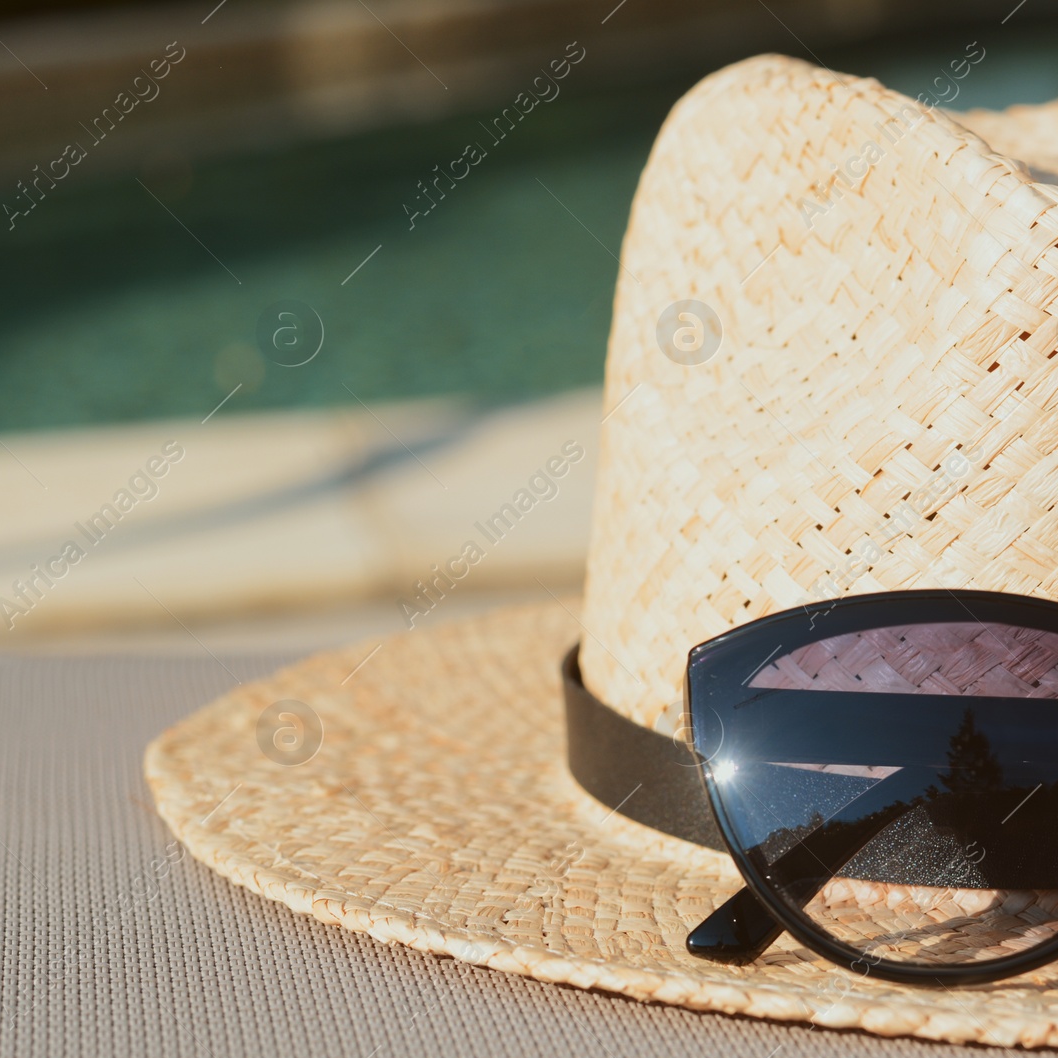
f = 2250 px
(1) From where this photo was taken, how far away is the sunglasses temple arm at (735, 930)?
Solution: Relative to the camera, the sunglasses temple arm at (735, 930) sits at a depth of 285 millimetres.
